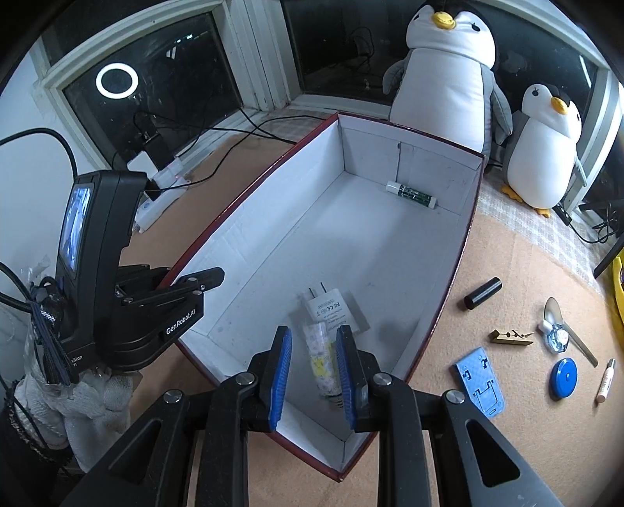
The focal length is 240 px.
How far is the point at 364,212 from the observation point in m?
0.303

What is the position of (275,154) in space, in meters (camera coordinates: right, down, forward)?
(-0.070, -0.216, 0.406)

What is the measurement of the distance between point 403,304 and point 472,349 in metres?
0.092

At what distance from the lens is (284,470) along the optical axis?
173 mm

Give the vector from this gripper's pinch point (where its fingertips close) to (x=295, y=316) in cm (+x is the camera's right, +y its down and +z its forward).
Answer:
(-2.0, 1.1, 12.0)

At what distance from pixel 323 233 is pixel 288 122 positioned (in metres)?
0.351

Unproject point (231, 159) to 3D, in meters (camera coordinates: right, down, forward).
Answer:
(-0.164, -0.223, 0.426)

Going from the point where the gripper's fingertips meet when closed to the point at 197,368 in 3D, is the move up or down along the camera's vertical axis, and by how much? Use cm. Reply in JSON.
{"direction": "down", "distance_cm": 2.7}

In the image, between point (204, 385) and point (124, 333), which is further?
point (204, 385)

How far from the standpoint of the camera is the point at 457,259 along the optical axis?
0.142 metres

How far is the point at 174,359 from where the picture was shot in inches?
9.54

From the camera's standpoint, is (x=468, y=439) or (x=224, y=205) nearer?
(x=468, y=439)

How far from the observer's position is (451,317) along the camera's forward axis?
0.222 metres

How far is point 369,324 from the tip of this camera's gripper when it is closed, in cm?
11.9

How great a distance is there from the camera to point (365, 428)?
0.063 m

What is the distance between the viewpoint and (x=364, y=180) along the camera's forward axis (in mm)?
333

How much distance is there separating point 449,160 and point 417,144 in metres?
0.042

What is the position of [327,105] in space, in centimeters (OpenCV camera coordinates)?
(3.5, -39.6, 47.5)

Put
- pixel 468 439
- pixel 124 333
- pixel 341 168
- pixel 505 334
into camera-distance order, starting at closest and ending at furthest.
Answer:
pixel 468 439, pixel 124 333, pixel 505 334, pixel 341 168

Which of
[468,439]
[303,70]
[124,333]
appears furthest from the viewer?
[303,70]

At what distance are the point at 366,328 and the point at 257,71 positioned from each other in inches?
23.90

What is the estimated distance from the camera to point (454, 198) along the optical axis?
0.265 metres

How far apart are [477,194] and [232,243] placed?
23.4 centimetres

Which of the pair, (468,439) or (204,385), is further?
(204,385)

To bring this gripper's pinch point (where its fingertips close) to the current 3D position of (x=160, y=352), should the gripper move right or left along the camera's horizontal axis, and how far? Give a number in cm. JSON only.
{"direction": "left", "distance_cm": 8.8}

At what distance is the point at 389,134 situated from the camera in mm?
249

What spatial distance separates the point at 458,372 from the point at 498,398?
0.201 ft
